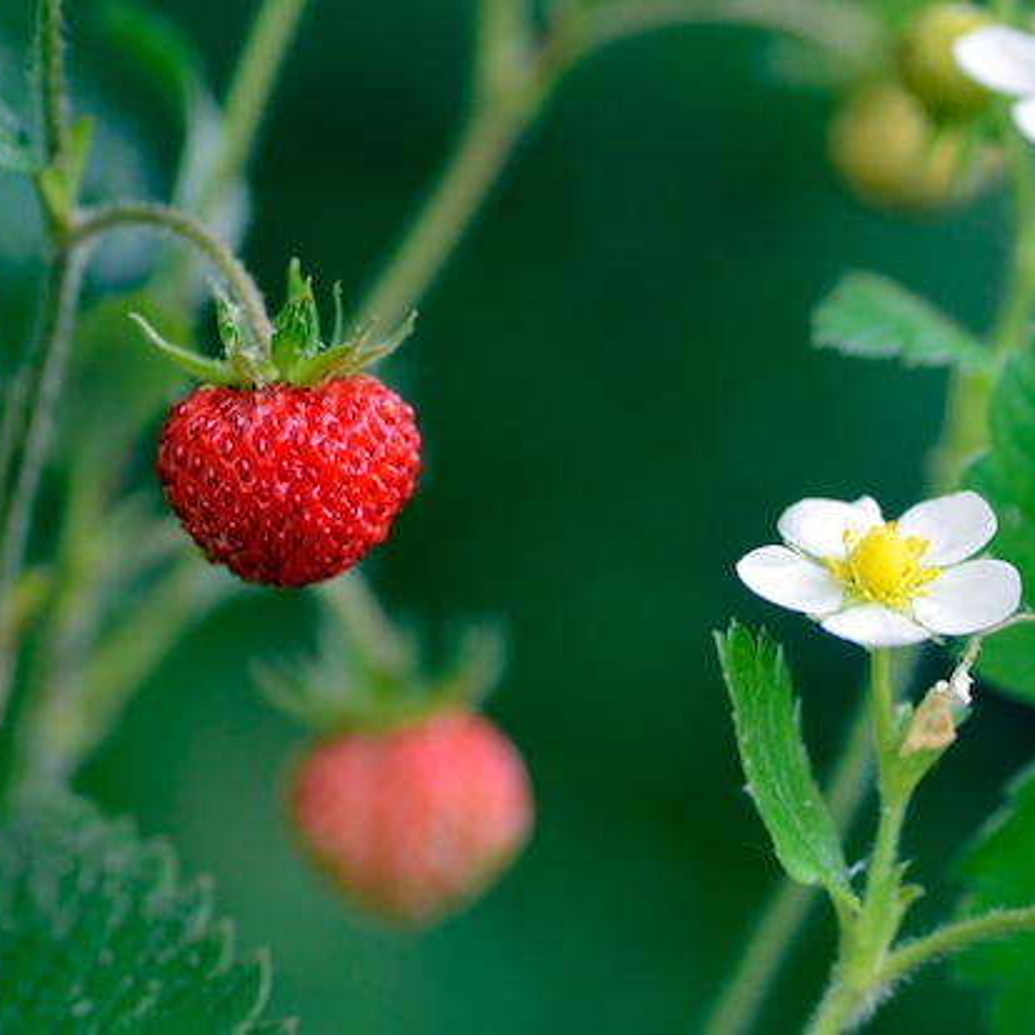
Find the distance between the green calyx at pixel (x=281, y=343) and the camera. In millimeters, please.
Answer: roughly 163 millimeters
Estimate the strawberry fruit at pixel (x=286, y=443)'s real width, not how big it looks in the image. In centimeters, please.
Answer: roughly 1.3 centimeters
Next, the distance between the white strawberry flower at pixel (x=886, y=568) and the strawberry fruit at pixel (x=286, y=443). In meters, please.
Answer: roughly 0.030 meters
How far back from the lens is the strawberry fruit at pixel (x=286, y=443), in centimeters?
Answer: roughly 16.3 centimeters
